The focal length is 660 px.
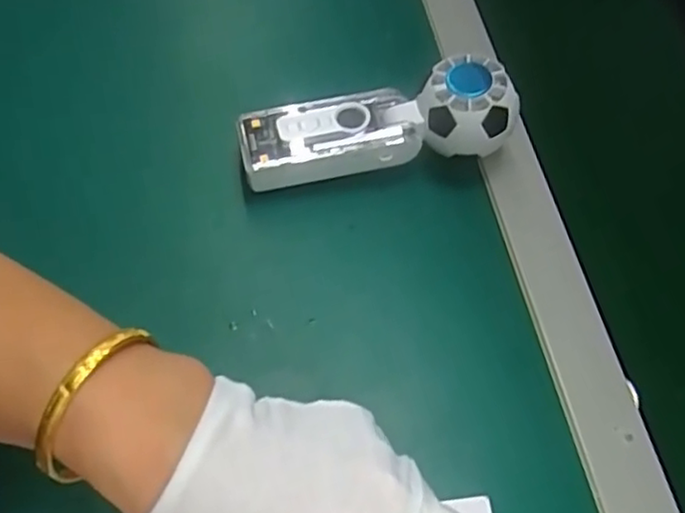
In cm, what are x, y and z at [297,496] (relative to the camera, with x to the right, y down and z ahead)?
(-1.5, 7.9, 21.8)

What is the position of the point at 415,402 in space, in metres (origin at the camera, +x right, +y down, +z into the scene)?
(0.065, 0.130, 0.588)

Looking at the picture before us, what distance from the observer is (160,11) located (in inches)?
36.77

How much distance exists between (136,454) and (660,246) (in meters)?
0.469

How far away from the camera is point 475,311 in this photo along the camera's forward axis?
0.527m

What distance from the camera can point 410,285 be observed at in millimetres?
523

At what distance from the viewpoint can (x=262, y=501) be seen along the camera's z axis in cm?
21.5

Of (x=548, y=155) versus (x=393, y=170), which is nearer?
(x=393, y=170)

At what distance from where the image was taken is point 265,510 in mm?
212

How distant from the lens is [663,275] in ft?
1.815

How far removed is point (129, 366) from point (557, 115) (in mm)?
410

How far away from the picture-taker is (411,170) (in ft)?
1.406

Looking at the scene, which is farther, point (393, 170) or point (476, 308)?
point (476, 308)

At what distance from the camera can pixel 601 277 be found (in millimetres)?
556

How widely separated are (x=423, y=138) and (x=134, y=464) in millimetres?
265

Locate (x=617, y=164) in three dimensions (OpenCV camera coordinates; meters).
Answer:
(0.218, -0.073, 0.523)

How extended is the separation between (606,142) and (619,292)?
12.9 centimetres

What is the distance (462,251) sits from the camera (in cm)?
49.0

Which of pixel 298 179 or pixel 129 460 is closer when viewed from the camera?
pixel 129 460

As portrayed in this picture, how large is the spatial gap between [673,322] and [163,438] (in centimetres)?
48.6

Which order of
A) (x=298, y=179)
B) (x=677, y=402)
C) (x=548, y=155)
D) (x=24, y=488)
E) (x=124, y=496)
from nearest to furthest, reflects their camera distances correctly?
(x=124, y=496), (x=24, y=488), (x=298, y=179), (x=548, y=155), (x=677, y=402)

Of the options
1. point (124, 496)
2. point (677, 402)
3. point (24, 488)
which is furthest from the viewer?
point (677, 402)

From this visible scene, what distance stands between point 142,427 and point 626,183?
0.436 m
